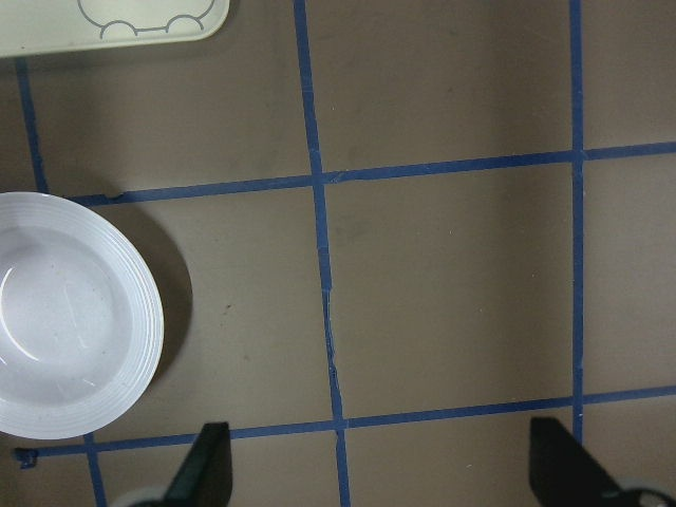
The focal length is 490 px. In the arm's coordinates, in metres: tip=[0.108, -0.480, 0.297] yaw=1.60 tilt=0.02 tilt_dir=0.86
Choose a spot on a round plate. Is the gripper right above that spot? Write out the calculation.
Round plate: at (82, 324)
Where the gripper would land: (348, 280)
Offset right in the image ≈ -0.248 m
Offset up in the image ≈ -0.037 m
Image right, in the arm's axes = (cos(yaw), sin(yaw)) = (cos(1.60), sin(1.60)) = (-0.029, 1.000)
Image up, in the arm's axes = (-sin(yaw), cos(yaw)) = (-1.000, -0.029)
Move = offset right * image right + offset up * image up = -0.248 * (-0.029, 1.000) + (-0.037) * (-1.000, -0.029) = (0.044, -0.247) m
New position = tip + move = (0.108, -0.480) + (0.044, -0.247) = (0.152, -0.727) m
Distance to move = sqrt(0.044^2 + (-0.247)^2) = 0.251 m
Lined up (within 0.02 m)? 0.251 >= 0.02, so no
